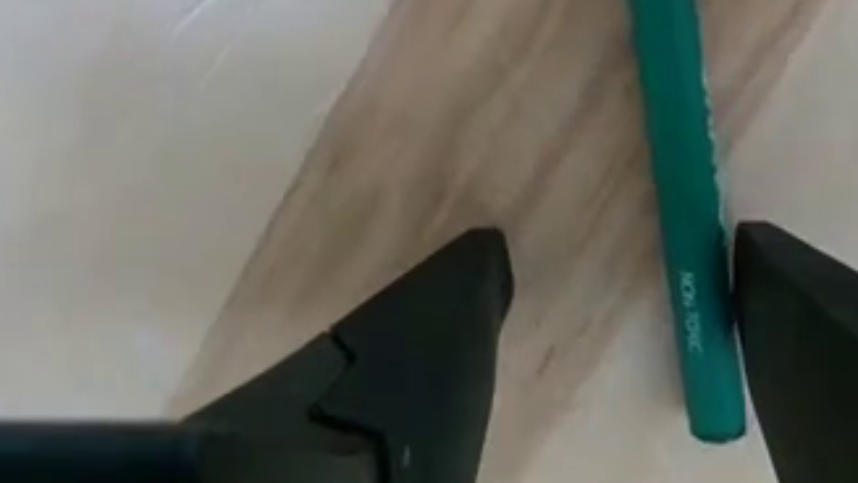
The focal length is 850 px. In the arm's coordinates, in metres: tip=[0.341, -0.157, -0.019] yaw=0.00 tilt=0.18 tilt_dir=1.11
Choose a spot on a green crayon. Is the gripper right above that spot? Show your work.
Green crayon: pixel (667, 61)
Where the gripper would land: (619, 267)
Error right in the picture ≈ 0.002 m
Error up in the picture ≈ 0.029 m
Picture right, in the arm's axes = (cos(yaw), sin(yaw)) = (cos(0.00), sin(0.00)) = (1.000, 0.000)
Picture up, in the arm's axes = (-sin(yaw), cos(yaw)) = (0.000, 1.000)
Move = error right × picture right + error up × picture up = 0.002 × (1.000, 0.000) + 0.029 × (0.000, 1.000) = (0.002, 0.029) m
Target = tip + move = (0.341, -0.157) + (0.002, 0.029) = (0.343, -0.128) m
Length of the move = √(0.002² + 0.029²) = 0.029 m
Lined up (within 0.02 m)? 0.029 ≥ 0.02, so no
